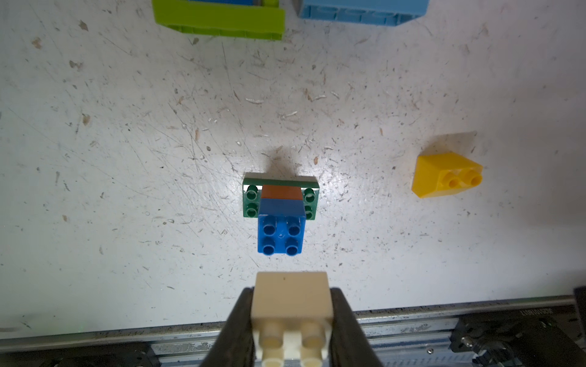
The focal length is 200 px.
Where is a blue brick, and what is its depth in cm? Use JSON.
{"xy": [281, 213], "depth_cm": 13.0}
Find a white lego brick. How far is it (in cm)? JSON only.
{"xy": [291, 312], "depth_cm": 7.6}
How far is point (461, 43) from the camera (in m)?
0.14
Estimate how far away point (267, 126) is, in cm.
15.3
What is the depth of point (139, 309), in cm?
23.4
